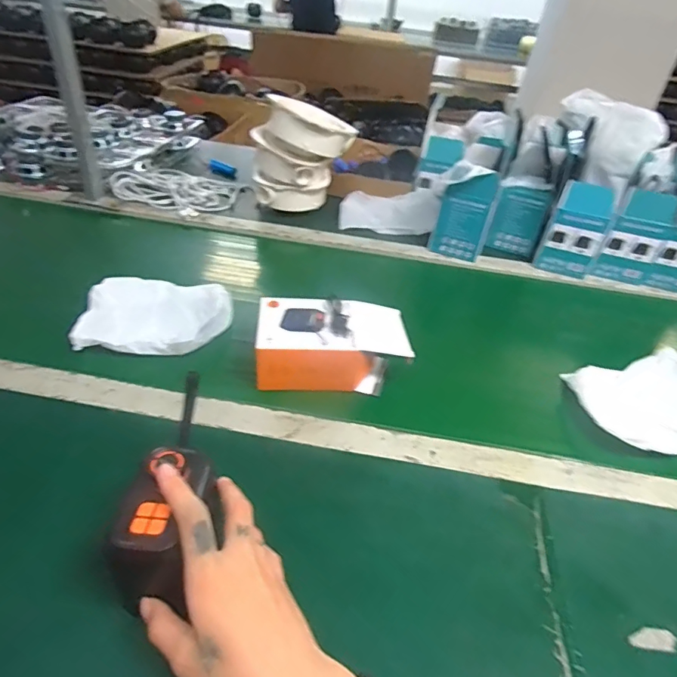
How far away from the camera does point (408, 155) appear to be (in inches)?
43.86

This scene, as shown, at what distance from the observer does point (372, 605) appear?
0.361 m

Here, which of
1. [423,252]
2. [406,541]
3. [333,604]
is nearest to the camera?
[333,604]

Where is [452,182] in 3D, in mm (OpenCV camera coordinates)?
(185, -254, 766)

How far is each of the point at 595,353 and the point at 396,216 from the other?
17.19 inches

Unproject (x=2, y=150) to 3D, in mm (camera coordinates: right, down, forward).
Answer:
(-711, -398, 997)

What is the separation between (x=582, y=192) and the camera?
75.3cm

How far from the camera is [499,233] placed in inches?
33.58

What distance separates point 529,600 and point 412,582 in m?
0.094

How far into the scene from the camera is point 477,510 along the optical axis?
43.2 cm

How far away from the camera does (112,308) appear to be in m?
0.596

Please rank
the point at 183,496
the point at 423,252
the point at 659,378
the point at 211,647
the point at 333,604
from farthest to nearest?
1. the point at 423,252
2. the point at 659,378
3. the point at 333,604
4. the point at 183,496
5. the point at 211,647

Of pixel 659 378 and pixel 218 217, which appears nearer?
pixel 659 378

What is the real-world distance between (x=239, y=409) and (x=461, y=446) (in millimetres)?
239

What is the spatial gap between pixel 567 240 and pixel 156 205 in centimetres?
73.8

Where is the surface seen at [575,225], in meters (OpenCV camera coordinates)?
(0.390, -0.186, 0.775)

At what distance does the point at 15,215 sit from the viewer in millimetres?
1018

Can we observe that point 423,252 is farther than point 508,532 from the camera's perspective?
Yes

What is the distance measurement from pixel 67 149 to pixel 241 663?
1.003 meters

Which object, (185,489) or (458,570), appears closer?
(185,489)

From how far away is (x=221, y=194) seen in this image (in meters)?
0.945

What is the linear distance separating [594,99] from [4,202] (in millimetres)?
1199

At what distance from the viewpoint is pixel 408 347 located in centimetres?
53.4
